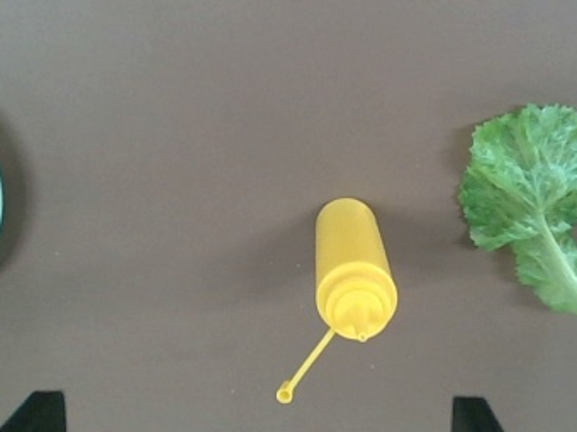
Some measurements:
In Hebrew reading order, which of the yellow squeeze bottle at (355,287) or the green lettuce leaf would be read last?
the yellow squeeze bottle
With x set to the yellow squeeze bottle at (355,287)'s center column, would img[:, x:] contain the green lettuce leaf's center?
yes
